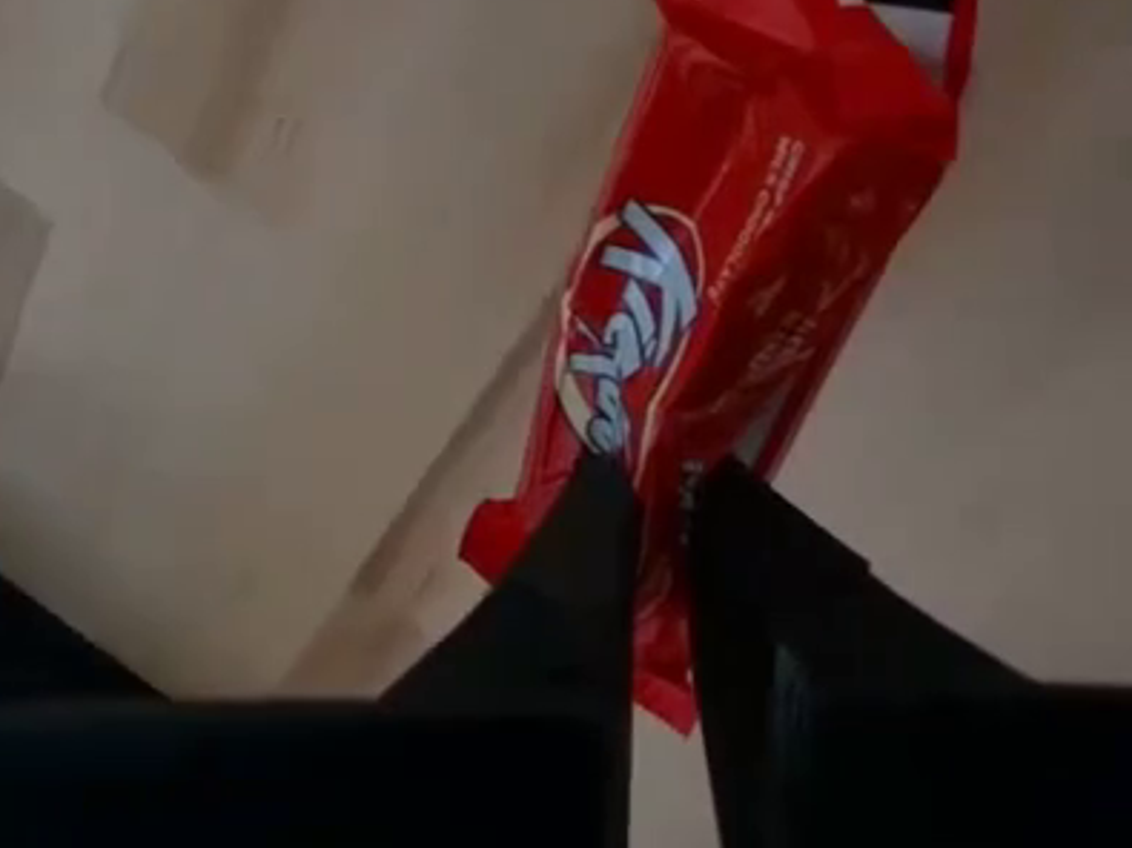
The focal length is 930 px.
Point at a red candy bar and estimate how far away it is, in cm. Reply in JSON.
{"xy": [729, 287], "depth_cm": 8.3}
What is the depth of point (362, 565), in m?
0.192
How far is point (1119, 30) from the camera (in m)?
0.125
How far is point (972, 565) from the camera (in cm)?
15.7
